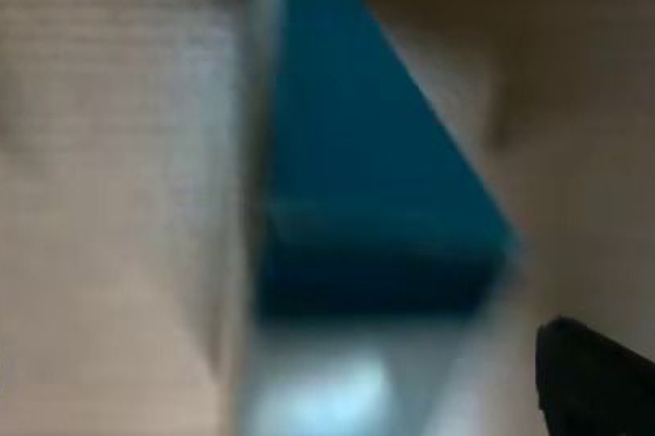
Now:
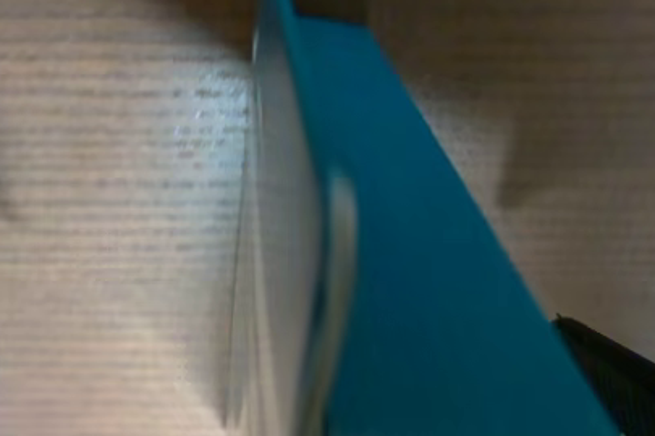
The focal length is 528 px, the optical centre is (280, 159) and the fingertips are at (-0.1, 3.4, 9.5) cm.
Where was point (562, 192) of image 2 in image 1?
[549, 138]
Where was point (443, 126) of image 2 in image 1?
[431, 73]
